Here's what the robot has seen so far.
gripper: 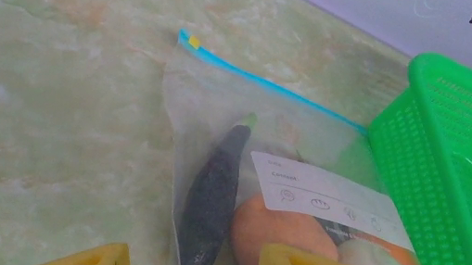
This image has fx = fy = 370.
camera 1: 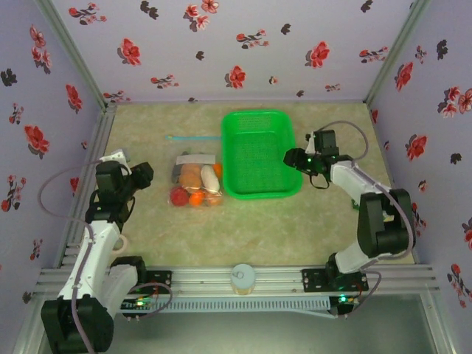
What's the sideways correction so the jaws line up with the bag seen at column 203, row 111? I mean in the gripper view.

Looks like 0.7 centimetres right.

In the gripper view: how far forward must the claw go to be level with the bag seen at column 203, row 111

Looks like 23.9 centimetres.

